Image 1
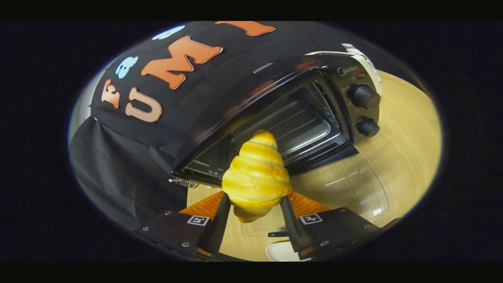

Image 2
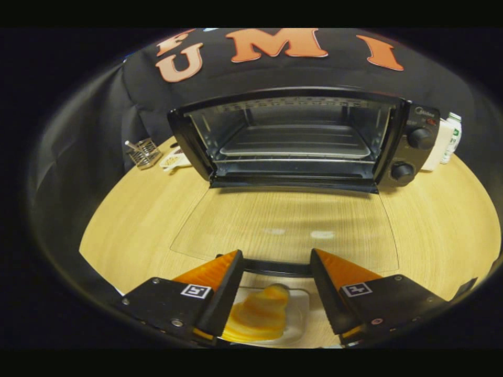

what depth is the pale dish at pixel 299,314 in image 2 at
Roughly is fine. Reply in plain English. 6 inches or so.
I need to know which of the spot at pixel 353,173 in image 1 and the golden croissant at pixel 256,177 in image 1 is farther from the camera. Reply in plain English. That would be the spot at pixel 353,173 in image 1.
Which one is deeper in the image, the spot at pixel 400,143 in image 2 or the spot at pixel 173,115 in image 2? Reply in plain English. Probably the spot at pixel 173,115 in image 2.
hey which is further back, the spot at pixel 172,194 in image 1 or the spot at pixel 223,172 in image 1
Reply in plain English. I'd go with the spot at pixel 172,194 in image 1.
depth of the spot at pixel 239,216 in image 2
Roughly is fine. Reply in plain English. The depth is 12 inches.
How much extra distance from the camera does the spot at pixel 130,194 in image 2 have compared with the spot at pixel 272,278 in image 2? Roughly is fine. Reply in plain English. It's 12 inches deeper.
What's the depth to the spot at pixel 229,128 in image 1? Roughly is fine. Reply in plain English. Looks like 6 inches.
